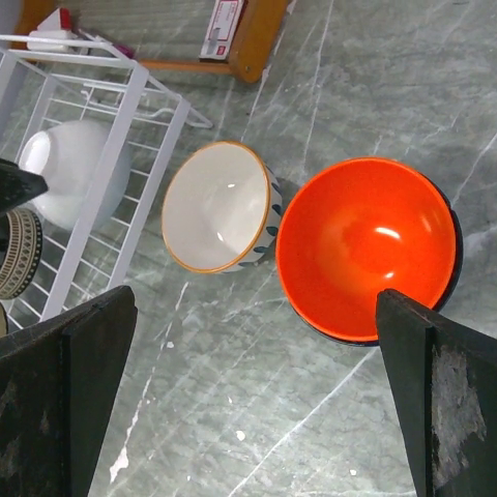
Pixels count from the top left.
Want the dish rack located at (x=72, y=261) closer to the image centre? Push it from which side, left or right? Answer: left
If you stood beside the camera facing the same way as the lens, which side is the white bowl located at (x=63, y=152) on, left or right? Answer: left
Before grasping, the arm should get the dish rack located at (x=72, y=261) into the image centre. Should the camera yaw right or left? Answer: left
